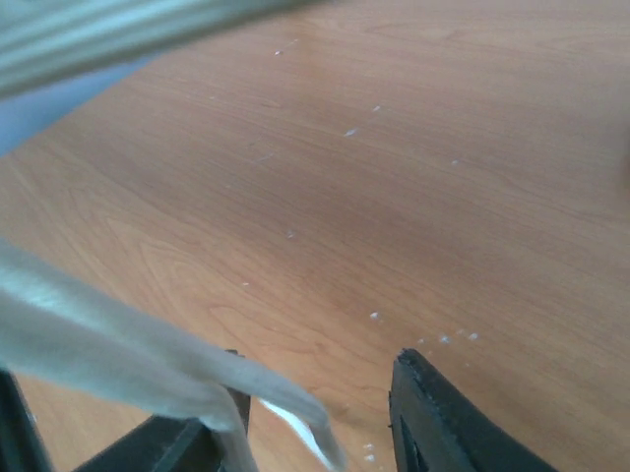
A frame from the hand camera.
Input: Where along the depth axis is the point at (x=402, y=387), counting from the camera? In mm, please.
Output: 89 mm
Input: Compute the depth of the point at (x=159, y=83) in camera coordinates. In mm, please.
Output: 532 mm
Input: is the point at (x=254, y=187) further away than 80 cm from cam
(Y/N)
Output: N
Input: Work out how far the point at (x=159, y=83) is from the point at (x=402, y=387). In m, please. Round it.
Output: 0.56 m
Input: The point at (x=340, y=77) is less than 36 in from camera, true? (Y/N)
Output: Y
